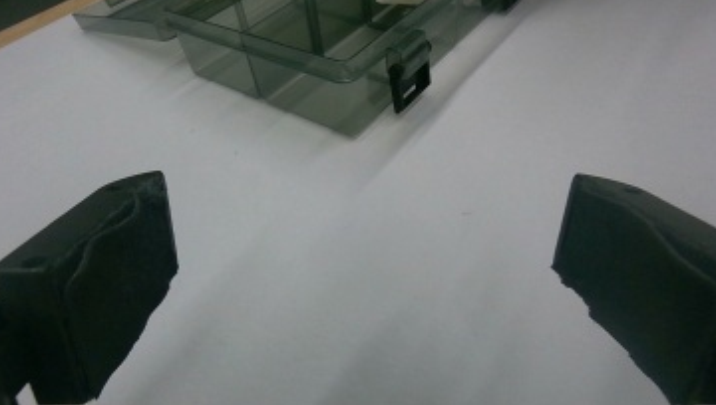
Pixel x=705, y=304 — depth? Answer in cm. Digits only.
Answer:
6.4
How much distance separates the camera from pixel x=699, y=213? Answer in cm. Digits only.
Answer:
15.9
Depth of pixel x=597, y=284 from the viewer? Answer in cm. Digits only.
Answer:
8.5
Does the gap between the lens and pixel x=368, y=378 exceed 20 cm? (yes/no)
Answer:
no
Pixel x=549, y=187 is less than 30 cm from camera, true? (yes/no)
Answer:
yes
